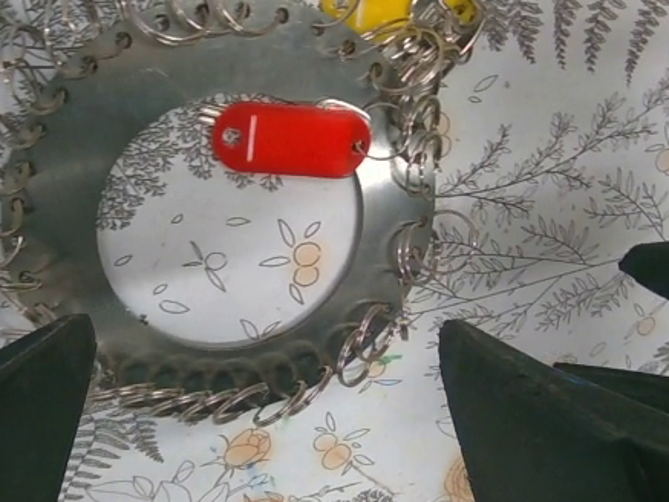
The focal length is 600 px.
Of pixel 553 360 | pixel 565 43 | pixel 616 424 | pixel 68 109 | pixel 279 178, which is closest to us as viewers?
pixel 616 424

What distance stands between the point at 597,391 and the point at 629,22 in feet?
0.551

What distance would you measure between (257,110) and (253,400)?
0.343ft

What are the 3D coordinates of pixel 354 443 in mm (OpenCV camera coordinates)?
(8, 78, 245)

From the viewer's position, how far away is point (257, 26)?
17.3cm

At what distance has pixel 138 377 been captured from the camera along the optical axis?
19.9cm

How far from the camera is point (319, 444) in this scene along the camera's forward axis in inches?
9.40

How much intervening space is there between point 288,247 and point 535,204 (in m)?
0.097

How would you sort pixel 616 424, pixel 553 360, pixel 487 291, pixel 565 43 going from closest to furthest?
1. pixel 616 424
2. pixel 565 43
3. pixel 487 291
4. pixel 553 360

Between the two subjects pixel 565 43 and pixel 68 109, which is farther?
pixel 565 43

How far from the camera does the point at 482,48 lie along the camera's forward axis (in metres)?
0.203

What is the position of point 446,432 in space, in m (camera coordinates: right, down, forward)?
(0.047, 0.078, 0.261)

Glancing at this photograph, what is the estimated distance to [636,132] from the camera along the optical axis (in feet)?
0.785

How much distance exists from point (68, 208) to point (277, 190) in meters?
0.065

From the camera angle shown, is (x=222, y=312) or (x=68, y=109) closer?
(x=68, y=109)

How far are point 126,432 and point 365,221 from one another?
112mm

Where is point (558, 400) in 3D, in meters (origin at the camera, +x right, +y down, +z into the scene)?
(0.034, 0.023, 0.095)

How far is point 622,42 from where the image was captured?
22.2 cm

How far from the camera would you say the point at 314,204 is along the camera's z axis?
200mm

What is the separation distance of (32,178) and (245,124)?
0.209ft

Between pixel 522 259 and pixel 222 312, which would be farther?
pixel 522 259

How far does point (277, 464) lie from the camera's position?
235 millimetres

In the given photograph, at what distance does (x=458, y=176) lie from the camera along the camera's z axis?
0.217 m
